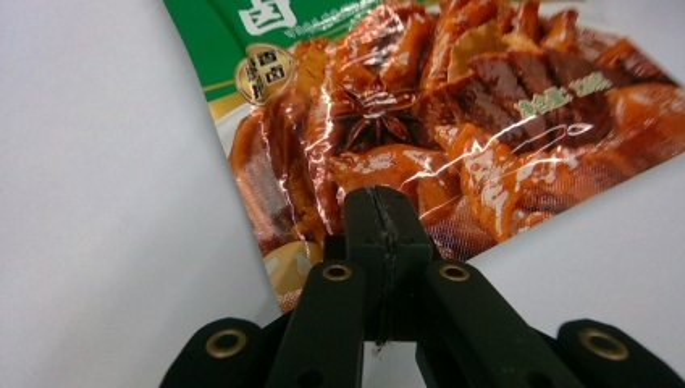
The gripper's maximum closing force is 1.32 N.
camera to the pouch at (451, 122) distance pls
Answer in centimeters.
Answer:
It's roughly 12.4 centimetres from the lens.
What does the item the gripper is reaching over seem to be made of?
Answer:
Shiny printed plastic film
Compute the depth of the surface at (546, 28) in camera coordinates. Answer in centimeters.
Answer:
14.3 centimetres, roughly.
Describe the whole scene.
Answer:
A black gripper with brass-coloured rings at its joints extends from the bottom of the view over a plain, pale surface. Beneath its tip lies a glossy food packet with a green top section, Chinese characters and a picture of glazed brown food with star anise.
Based on this photo, what's the distance between the pouch at (451, 122) and the surface at (424, 44) in centimeters?
Answer:
Approximately 3.6 centimetres.
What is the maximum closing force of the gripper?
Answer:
The gripper's maximum closing force is 1.32 N.
What distance is the surface at (172, 60) from the camera at in centimeters?
Answer:
Estimated at 15.2 centimetres.
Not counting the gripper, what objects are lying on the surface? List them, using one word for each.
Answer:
Packet
